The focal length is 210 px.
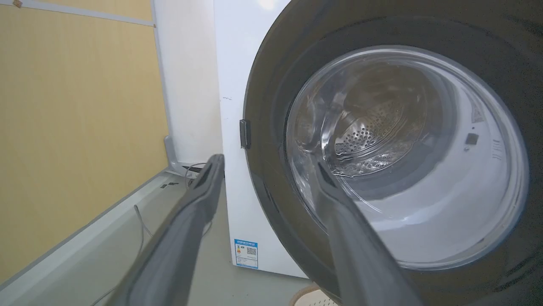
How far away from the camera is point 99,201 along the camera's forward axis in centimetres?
77.6

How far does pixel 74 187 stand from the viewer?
67.9 cm

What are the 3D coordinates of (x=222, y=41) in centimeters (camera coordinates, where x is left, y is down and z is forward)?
(8.9, -20.1, 39.3)

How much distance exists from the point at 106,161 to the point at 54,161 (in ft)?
0.573

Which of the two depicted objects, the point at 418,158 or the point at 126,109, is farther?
the point at 126,109

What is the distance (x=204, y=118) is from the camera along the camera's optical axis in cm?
106.3

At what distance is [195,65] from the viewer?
0.963 metres

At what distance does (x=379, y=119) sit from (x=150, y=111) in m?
0.954

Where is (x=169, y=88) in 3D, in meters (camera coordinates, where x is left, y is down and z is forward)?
(0.499, -0.292, 1.031)

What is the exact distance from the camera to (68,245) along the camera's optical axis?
67.7 cm

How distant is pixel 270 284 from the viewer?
608 mm

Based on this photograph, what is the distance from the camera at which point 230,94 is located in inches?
16.76

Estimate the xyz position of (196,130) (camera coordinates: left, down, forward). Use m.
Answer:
(0.388, -0.089, 1.100)

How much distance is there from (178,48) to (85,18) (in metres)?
0.360

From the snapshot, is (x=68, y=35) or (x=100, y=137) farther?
(x=100, y=137)

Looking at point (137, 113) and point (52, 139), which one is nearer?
point (52, 139)

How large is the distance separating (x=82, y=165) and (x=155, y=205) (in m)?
0.355

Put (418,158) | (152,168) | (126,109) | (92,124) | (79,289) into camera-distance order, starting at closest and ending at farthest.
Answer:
(418,158) < (79,289) < (92,124) < (126,109) < (152,168)

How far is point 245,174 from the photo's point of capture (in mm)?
493

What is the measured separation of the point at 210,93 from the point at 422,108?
863 millimetres

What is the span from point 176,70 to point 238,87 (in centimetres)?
73.2

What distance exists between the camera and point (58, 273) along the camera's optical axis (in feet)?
2.069

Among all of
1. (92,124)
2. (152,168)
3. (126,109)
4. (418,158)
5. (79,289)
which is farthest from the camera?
(152,168)
